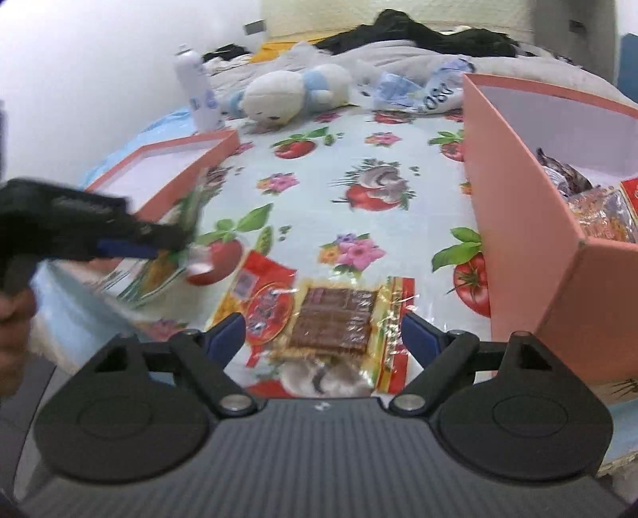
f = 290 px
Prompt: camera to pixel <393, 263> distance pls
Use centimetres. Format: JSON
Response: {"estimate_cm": 24.1}

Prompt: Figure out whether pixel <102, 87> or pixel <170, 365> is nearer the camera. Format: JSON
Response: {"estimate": "pixel <170, 365>"}

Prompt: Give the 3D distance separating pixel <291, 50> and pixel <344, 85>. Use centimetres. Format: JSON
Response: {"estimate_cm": 64.5}

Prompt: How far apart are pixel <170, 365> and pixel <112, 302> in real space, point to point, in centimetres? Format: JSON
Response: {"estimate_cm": 25.3}

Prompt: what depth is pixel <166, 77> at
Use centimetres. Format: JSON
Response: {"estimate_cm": 144.7}

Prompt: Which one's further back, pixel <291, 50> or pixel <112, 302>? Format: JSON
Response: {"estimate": "pixel <291, 50>"}

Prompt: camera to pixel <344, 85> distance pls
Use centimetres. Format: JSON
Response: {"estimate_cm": 52.8}

